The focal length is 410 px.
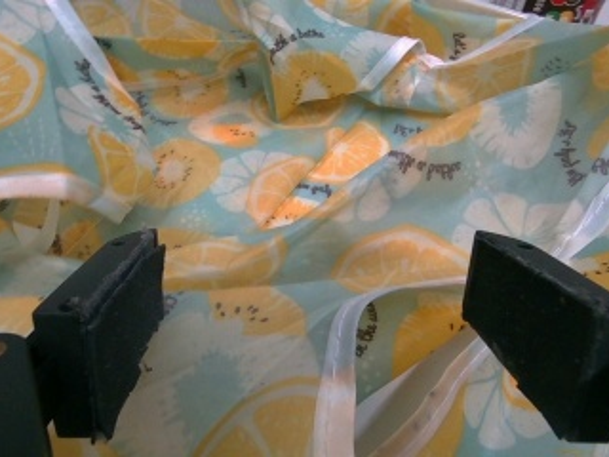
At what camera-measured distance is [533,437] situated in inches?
4.63

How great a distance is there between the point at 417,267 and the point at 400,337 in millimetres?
23

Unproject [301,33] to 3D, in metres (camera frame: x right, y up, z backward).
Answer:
(-0.002, 0.093, -0.196)

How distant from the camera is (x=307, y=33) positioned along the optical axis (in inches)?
7.76

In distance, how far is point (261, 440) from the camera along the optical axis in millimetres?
80

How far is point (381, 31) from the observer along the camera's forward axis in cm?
22.9

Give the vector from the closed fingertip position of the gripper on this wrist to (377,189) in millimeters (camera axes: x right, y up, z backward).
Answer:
(21, 20, -19)

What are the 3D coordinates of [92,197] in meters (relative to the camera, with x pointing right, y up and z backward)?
(-0.065, 0.010, -0.123)

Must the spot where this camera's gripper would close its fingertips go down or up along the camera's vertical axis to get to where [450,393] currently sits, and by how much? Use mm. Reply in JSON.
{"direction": "down", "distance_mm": 36}

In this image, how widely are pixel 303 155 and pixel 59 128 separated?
108 mm

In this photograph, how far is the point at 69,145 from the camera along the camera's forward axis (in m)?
0.117

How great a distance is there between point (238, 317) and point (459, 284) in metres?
0.055

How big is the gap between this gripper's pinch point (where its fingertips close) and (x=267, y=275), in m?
0.021

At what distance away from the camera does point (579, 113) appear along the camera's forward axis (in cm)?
16.9

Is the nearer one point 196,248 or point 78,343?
point 78,343

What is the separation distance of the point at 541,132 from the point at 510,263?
3.85 inches

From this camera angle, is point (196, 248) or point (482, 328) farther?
point (196, 248)

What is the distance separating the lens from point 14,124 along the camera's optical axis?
11.5cm

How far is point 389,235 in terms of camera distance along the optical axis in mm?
138

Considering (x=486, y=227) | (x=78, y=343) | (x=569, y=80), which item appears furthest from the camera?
(x=569, y=80)

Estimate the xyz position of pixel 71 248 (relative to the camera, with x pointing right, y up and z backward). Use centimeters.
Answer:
(-8.6, -0.7, -14.6)

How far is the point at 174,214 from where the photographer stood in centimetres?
17.6

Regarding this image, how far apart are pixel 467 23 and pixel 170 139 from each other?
0.543 feet

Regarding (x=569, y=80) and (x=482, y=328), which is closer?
(x=482, y=328)

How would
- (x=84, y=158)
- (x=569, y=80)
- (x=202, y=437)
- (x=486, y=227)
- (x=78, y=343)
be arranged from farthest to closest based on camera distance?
(x=569, y=80) > (x=486, y=227) > (x=84, y=158) > (x=202, y=437) > (x=78, y=343)

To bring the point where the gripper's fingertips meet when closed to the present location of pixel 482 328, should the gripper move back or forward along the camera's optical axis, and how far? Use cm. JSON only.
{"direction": "back", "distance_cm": 2.0}

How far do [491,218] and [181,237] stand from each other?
11.5 centimetres
